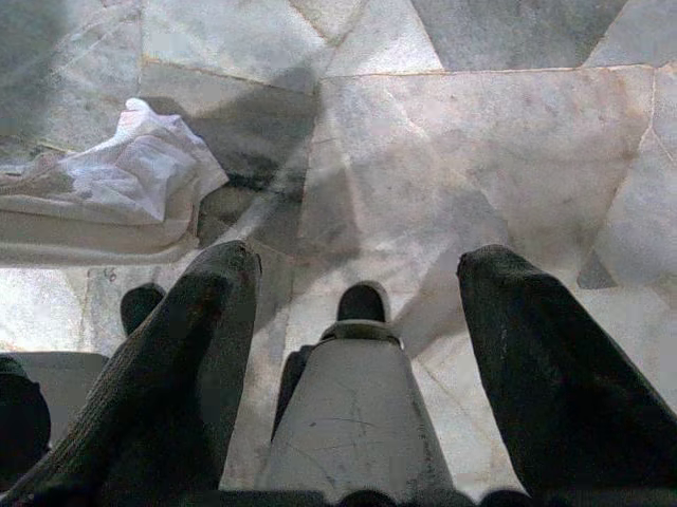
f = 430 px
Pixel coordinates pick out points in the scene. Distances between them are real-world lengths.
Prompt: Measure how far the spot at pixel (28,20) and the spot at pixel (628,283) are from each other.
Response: 100.3 centimeters

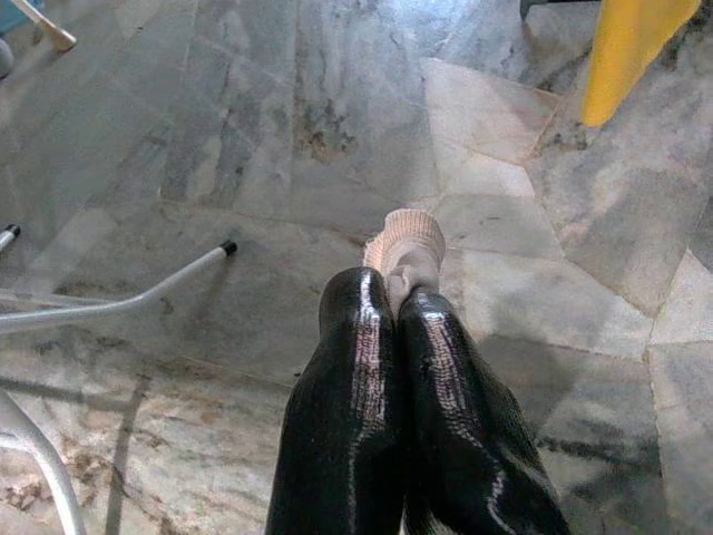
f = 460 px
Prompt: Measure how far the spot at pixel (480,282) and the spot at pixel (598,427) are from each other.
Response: 28.7 centimeters

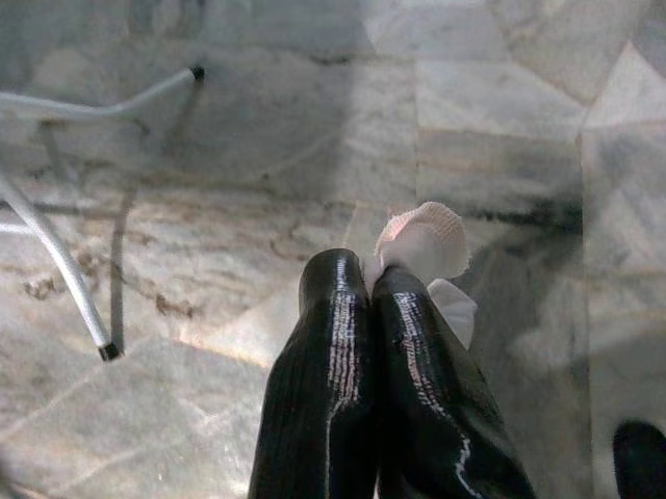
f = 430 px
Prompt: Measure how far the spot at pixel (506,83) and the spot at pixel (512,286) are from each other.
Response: 38.6 centimeters

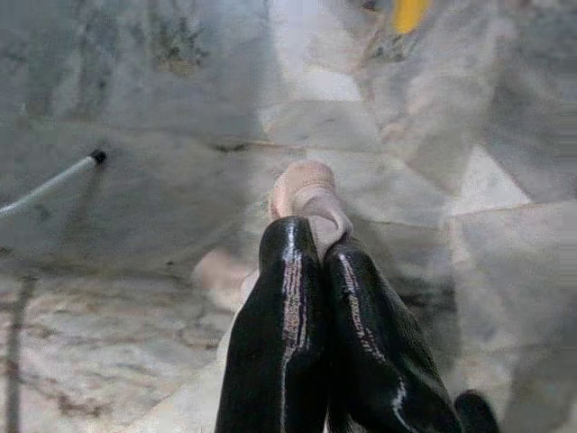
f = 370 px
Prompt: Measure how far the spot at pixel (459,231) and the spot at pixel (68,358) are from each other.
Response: 80.2 centimeters

